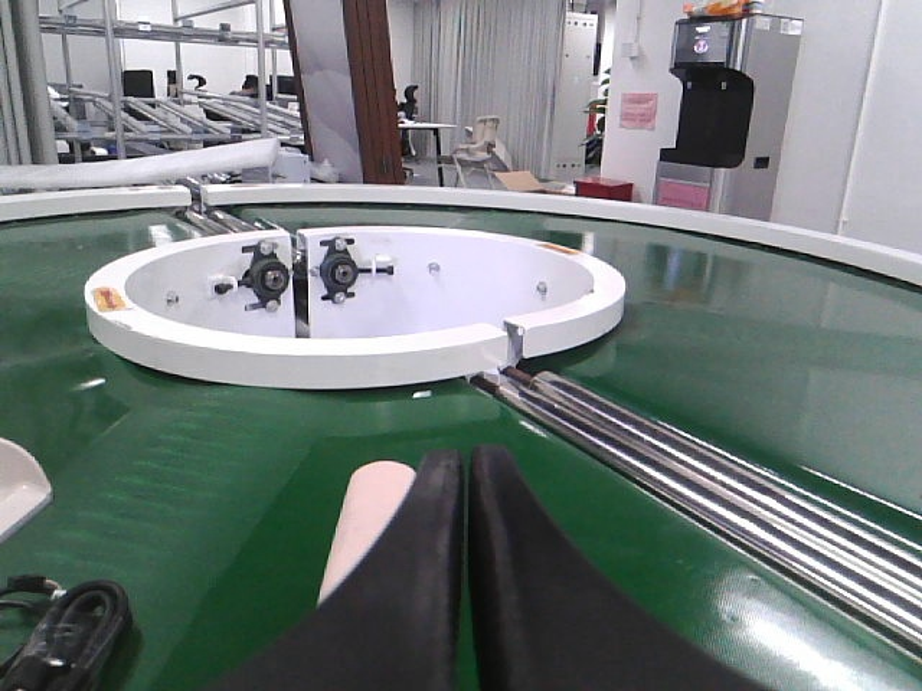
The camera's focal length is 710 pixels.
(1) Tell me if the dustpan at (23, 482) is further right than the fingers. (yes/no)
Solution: No.
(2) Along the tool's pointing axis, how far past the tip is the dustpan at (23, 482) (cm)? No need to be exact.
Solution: 29 centimetres.
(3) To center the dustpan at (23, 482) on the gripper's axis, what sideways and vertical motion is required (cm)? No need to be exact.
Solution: 28 centimetres to the left, 19 centimetres down.
